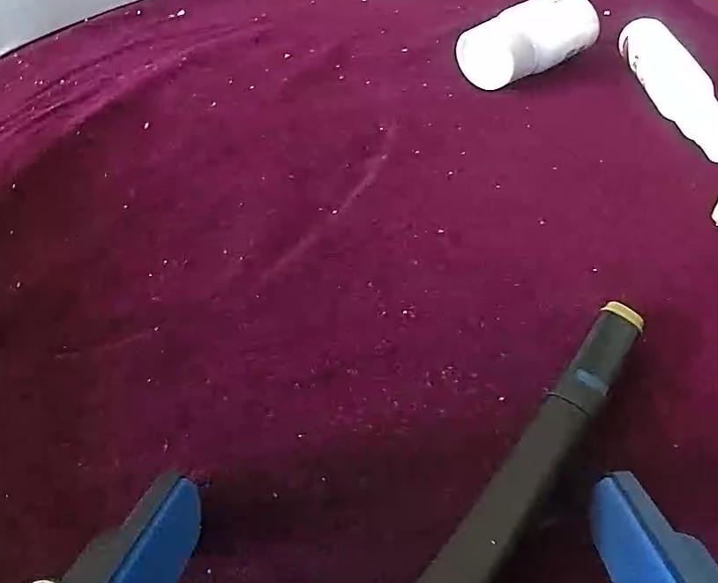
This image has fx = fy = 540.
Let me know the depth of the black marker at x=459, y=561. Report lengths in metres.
0.090 m
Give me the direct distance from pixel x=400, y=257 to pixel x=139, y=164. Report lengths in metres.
0.115 m
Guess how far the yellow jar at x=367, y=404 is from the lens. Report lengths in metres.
not visible
